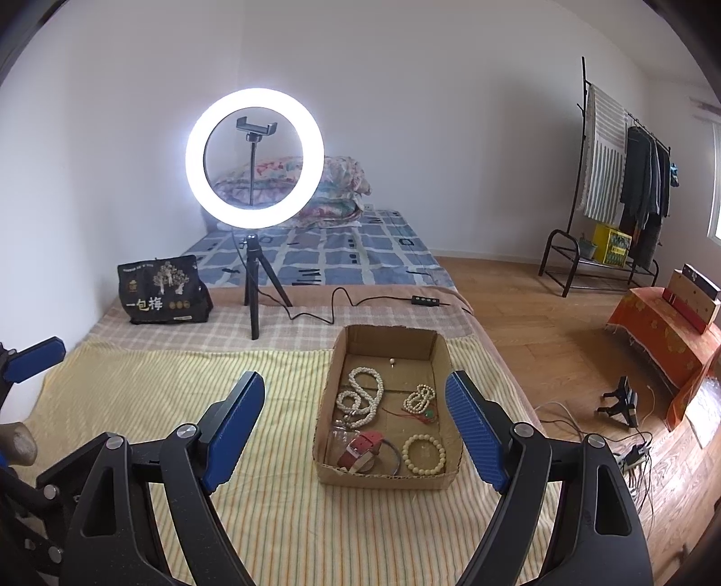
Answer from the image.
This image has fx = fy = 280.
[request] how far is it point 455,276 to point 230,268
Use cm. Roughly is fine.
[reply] 126 cm
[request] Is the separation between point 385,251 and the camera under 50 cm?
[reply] no
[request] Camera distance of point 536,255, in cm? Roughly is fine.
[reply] 184 cm
